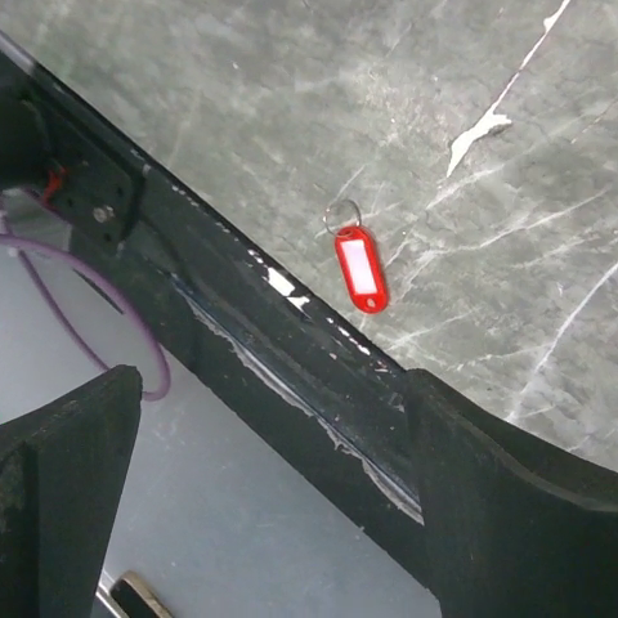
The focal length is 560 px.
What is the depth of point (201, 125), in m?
0.319
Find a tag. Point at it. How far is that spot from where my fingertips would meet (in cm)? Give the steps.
Where the fingertips would meet: at (269, 376), depth ≈ 14.9 cm
Tag: at (354, 245), depth ≈ 28.9 cm
Ahead = object depth - fingertip depth = 28.9 - 14.9 = 14.0 cm
Right of the fingertips ≈ 3.9 cm
Down from the fingertips ≈ -5.0 cm
Distance = √(ahead² + right² + down²) = √(14.0² + 3.9² + (-5.0)²) = 15.4 cm
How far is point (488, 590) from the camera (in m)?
0.084
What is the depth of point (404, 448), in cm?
32.8
